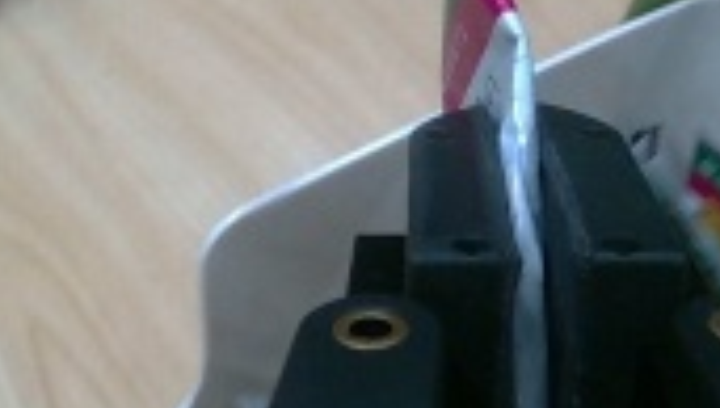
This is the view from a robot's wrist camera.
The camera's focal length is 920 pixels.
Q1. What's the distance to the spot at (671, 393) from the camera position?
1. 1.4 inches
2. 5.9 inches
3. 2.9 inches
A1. 3.

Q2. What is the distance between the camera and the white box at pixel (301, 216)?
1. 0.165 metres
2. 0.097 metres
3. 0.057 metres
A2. 1.

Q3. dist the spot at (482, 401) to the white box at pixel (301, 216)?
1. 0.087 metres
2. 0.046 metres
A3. 1.

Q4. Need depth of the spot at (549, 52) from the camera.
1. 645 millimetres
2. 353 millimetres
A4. 2.

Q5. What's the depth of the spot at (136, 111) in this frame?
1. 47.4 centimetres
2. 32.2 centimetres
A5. 2.

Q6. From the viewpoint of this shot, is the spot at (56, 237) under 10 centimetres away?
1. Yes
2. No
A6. 2.

